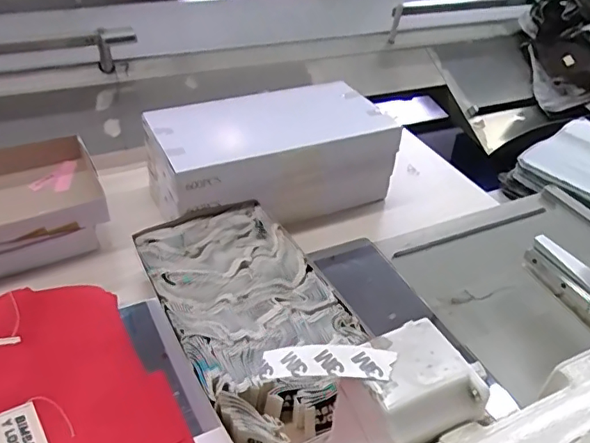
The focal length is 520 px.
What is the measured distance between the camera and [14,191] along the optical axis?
0.658 metres

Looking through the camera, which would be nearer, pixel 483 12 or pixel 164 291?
pixel 164 291

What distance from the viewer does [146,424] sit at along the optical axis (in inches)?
17.72

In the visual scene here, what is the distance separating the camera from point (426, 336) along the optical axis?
9.07 inches

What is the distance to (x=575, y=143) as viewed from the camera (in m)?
1.035

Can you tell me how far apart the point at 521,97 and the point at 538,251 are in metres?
1.034

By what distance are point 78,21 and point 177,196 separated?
3.165ft

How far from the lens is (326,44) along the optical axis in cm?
133.8

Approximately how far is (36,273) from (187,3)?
1.035m

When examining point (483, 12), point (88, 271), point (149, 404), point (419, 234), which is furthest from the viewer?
point (483, 12)

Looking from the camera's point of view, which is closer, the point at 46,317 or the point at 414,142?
the point at 46,317

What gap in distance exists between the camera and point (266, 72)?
1261 millimetres

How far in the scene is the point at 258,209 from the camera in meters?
0.648

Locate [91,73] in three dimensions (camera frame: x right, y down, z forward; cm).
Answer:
(-42.9, -31.1, 109.8)

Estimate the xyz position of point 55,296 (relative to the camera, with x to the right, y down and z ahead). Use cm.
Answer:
(-25.0, 7.8, 54.3)

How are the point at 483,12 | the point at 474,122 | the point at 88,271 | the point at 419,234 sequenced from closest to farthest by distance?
1. the point at 88,271
2. the point at 419,234
3. the point at 474,122
4. the point at 483,12

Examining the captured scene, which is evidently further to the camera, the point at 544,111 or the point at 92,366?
the point at 544,111

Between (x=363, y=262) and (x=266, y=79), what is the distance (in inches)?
30.98

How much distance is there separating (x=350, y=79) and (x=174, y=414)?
3.588 feet

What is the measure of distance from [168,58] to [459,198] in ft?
2.333

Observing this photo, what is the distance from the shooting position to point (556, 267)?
57.4cm

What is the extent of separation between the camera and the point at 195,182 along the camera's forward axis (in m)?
0.592

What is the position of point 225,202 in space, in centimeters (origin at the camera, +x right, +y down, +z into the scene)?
(-8.5, -2.3, 64.0)
